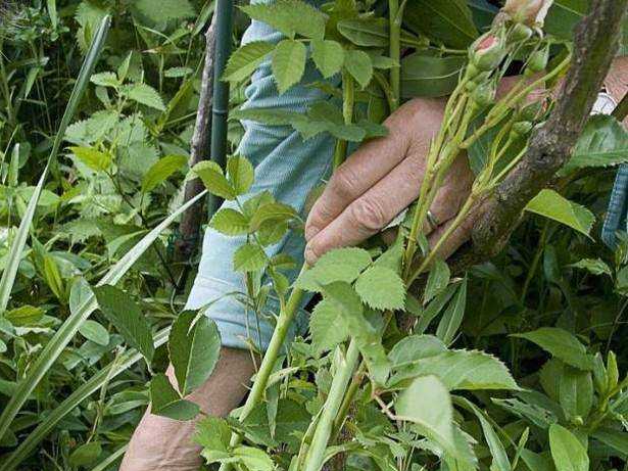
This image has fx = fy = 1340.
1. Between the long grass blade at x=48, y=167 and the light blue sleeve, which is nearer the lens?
Pretty sure it's the light blue sleeve.
